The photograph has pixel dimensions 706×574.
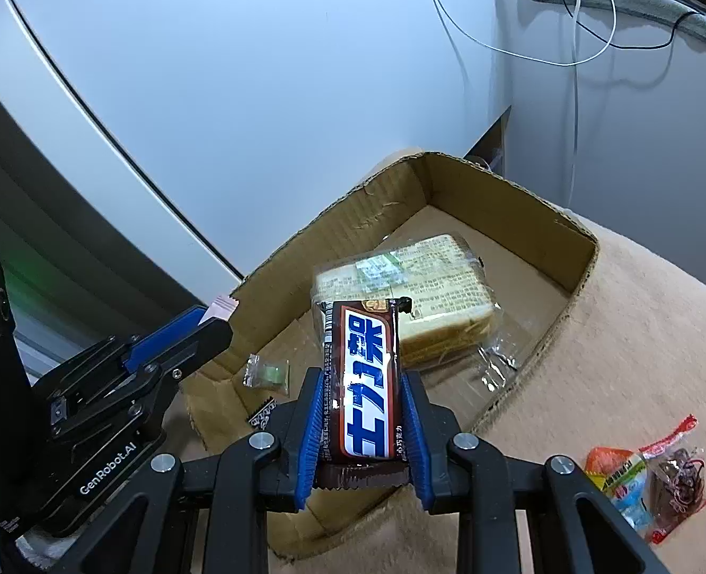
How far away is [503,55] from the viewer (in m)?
0.45

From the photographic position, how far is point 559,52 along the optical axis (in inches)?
14.93

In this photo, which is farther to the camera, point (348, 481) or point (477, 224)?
point (477, 224)

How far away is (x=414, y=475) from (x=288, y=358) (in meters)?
0.18

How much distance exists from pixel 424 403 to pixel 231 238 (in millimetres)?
234

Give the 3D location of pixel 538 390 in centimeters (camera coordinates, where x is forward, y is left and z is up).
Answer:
(18.1, -12.1, -6.7)

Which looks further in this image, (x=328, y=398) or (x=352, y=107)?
(x=352, y=107)

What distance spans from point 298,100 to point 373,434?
0.27 metres

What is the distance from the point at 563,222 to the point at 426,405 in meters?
0.16

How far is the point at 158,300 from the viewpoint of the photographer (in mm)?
370

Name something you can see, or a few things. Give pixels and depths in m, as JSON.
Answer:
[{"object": "white wall", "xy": [250, 93], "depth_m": 0.220}, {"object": "small green sweet", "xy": [266, 372], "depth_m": 0.235}, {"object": "wrapped bread pack", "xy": [410, 285], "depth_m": 0.200}, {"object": "brown chocolate bar", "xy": [361, 381], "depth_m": 0.110}]

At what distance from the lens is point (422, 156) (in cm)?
24.7

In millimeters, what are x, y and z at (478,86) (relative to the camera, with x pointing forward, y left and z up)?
(442, -207, 337)

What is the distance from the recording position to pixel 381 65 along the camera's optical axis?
0.970 feet

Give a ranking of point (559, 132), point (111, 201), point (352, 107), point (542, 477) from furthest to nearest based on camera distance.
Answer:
point (559, 132), point (352, 107), point (111, 201), point (542, 477)

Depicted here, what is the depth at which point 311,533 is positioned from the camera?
16.3 centimetres

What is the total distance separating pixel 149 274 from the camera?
0.35 metres

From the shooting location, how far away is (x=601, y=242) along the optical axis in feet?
0.70
